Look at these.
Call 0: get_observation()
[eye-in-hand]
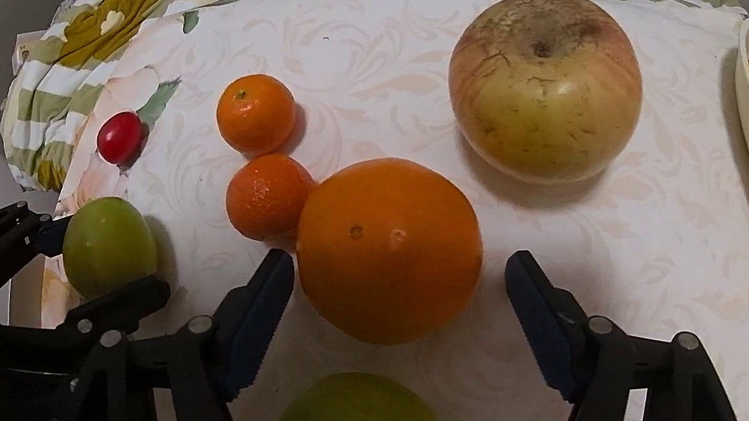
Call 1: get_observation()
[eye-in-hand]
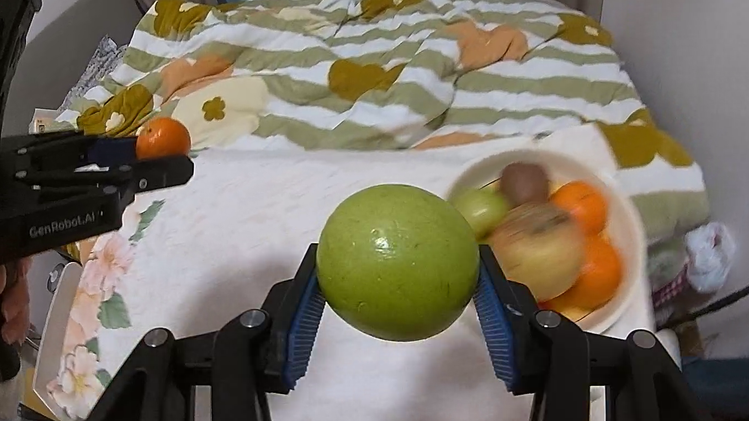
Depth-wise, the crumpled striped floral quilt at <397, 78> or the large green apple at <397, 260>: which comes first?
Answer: the large green apple
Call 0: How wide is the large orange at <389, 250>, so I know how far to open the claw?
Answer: 5.5 centimetres
